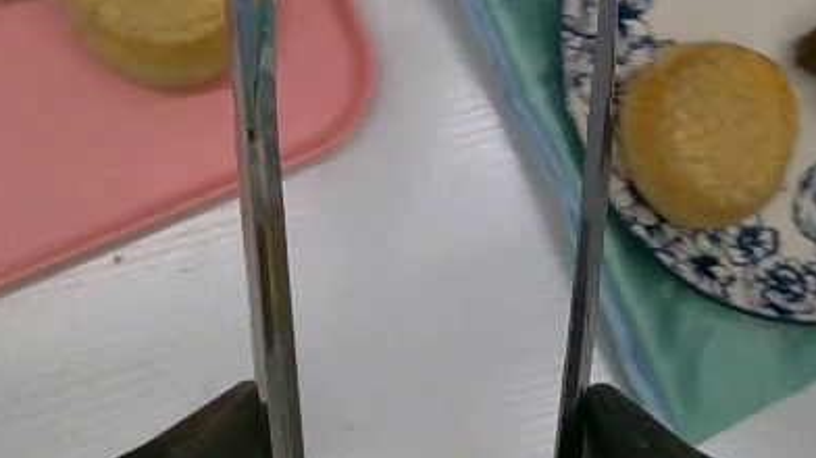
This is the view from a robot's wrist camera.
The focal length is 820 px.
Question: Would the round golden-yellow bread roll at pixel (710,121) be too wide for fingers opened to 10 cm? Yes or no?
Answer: No.

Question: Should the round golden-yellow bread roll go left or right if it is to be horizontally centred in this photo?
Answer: left

